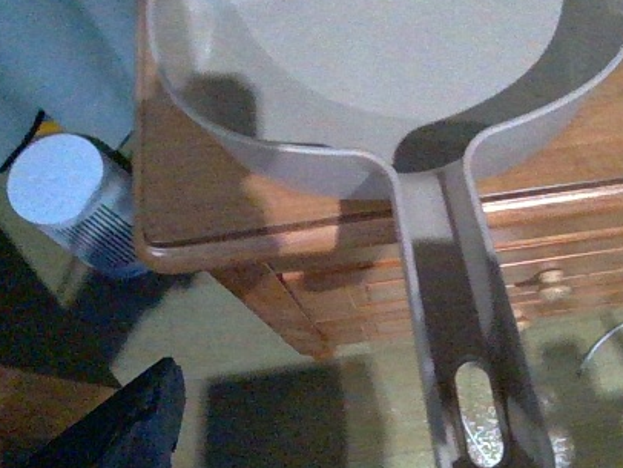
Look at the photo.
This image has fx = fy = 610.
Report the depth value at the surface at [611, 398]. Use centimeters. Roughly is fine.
Approx. 69 cm
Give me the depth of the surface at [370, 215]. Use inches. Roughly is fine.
Approx. 11 in
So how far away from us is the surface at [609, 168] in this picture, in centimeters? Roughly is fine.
Approx. 28 cm
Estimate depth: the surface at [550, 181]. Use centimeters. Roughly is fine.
Approx. 28 cm
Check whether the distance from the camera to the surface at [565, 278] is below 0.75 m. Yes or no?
Yes
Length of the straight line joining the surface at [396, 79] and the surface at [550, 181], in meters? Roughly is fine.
Approx. 0.09 m
